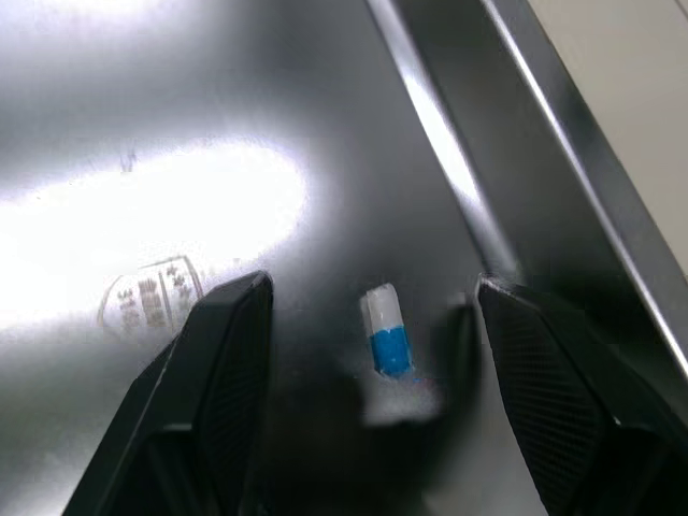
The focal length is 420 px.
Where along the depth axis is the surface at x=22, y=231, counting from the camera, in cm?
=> 9.8
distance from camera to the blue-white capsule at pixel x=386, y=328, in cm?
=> 10.0
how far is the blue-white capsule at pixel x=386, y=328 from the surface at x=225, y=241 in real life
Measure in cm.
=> 4.5
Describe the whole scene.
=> Two black gripper fingers reach in from the bottom of the view over a reflective, silvery metal surface, with a small two-coloured capsule between them. A bright glare and a faint printed or stamped mark are on the left. A raised metal edge runs diagonally on the right, with a plain beige surface beyond it.
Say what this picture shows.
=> A small capsule-shaped object, half white and half blue, lies on a shiny metal surface between two black gripper fingers.
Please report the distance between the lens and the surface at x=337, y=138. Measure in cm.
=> 11.5
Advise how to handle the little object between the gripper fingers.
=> Grip it gently by its sides.
